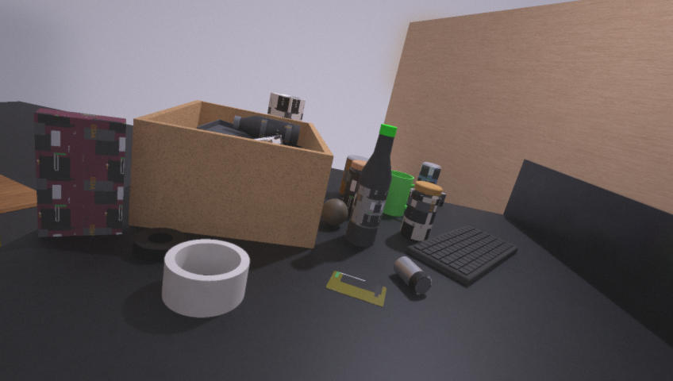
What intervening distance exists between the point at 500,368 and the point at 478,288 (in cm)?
19.6

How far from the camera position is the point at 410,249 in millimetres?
664

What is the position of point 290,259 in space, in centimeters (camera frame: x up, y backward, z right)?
(-11.1, -55.0, -7.5)

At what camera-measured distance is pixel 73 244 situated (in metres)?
0.461

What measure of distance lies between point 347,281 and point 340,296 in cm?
4.3

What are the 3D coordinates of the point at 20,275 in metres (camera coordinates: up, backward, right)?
(-0.096, -0.384, -0.356)

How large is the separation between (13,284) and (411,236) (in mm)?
626

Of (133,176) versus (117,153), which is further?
(133,176)

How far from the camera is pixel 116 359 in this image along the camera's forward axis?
31.0cm

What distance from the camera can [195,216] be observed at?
1.811 ft

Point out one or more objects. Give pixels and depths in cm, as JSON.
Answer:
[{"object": "bottle", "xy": [268, 128], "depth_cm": 79.9}, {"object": "jar", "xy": [421, 211], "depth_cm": 71.3}, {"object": "mug", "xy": [398, 194], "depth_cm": 85.3}]

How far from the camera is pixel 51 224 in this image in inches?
18.12

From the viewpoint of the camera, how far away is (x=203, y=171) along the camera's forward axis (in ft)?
1.742

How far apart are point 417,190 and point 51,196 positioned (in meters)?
0.610

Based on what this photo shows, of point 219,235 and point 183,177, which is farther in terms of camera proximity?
point 219,235

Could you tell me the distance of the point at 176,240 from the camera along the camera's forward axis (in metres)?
0.492

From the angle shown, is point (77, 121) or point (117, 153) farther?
point (117, 153)

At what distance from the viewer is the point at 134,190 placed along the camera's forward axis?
524 millimetres
